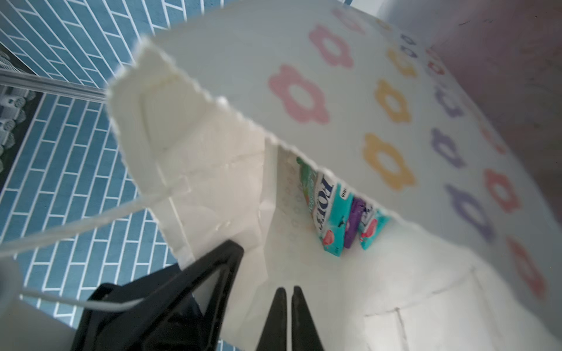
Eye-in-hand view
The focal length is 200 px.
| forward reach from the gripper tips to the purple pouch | 0.109 m |
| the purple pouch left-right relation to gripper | right |
